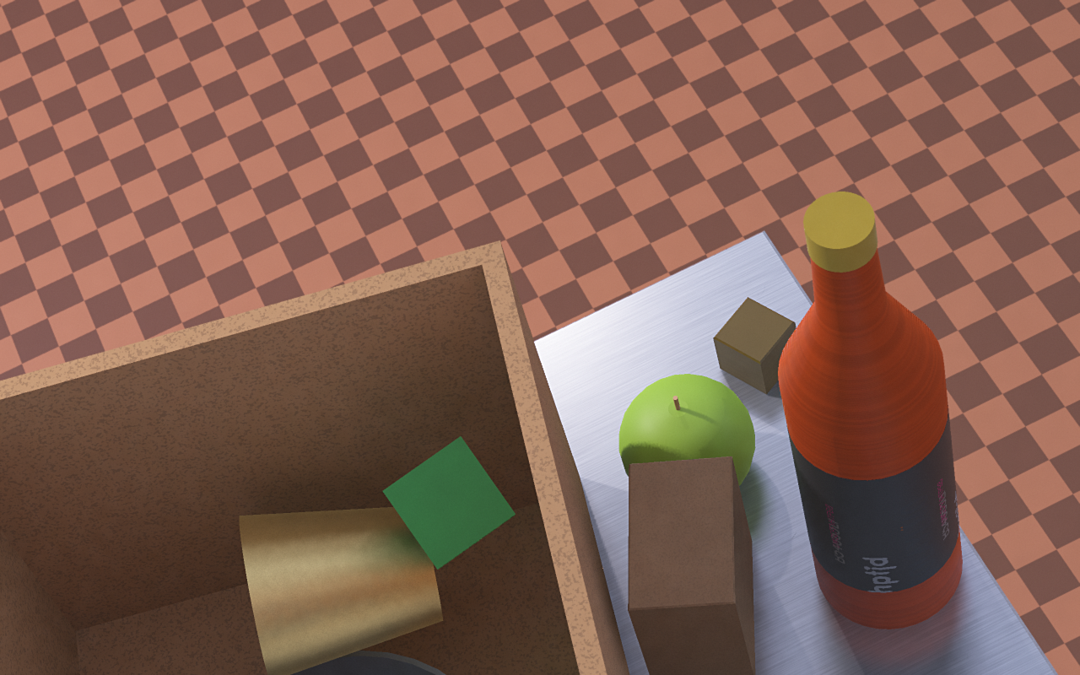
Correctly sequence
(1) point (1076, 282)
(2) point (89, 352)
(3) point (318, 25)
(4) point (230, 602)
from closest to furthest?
1. (4) point (230, 602)
2. (1) point (1076, 282)
3. (2) point (89, 352)
4. (3) point (318, 25)

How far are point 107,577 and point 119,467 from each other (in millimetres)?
102

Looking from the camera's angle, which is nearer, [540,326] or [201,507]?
[201,507]

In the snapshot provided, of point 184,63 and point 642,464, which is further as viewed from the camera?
point 184,63

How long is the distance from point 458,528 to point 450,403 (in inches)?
3.68

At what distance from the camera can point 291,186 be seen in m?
2.584

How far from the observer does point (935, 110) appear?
2.479 meters

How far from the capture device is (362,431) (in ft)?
4.068

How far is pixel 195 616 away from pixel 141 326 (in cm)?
122.0

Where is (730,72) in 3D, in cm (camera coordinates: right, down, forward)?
(20.0, -27.9, 255.9)

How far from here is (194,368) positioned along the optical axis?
3.839 feet

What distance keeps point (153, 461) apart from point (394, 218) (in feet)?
4.338

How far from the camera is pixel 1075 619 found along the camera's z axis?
2136mm

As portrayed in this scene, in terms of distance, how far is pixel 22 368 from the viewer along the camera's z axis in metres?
2.514

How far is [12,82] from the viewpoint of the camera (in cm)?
274.7

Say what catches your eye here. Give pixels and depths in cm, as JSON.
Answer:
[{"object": "block", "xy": [449, 503], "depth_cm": 116.4}, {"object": "cube", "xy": [753, 344], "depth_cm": 132.3}]

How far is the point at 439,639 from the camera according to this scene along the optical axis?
1291mm

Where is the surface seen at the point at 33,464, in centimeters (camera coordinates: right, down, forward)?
(-25.1, 6.3, 120.6)
